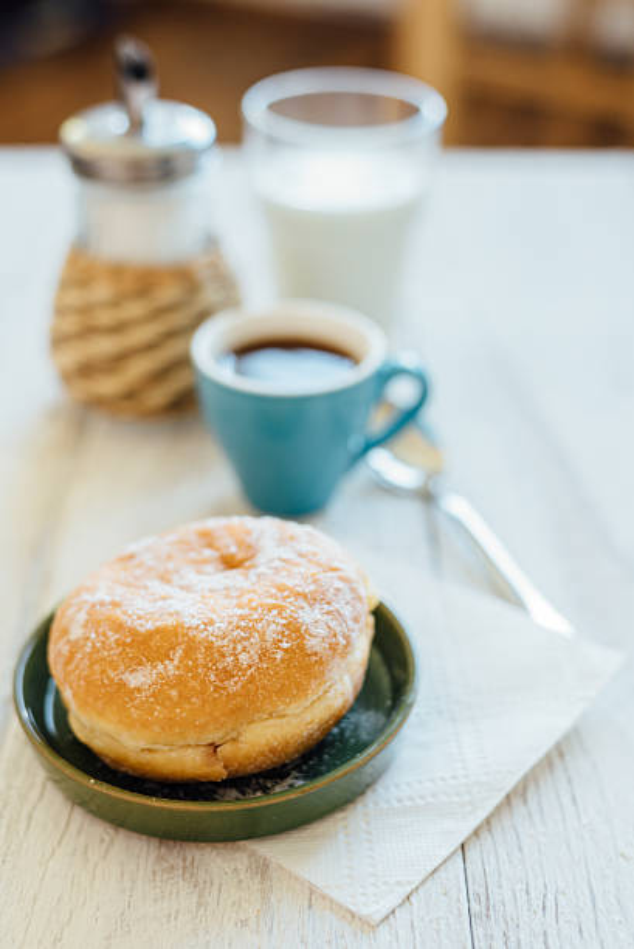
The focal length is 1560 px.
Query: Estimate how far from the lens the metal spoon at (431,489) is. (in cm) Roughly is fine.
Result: 57 cm.
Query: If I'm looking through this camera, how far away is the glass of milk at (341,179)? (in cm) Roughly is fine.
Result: 64 cm.
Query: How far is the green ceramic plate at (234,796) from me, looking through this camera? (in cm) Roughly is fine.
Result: 43 cm.
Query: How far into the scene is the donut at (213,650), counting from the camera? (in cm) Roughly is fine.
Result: 42 cm.
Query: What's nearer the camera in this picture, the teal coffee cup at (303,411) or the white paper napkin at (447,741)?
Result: The white paper napkin.
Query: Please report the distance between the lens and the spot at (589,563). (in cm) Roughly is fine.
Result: 53 cm.
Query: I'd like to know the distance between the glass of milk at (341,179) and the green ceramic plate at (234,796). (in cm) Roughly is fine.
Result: 30 cm.
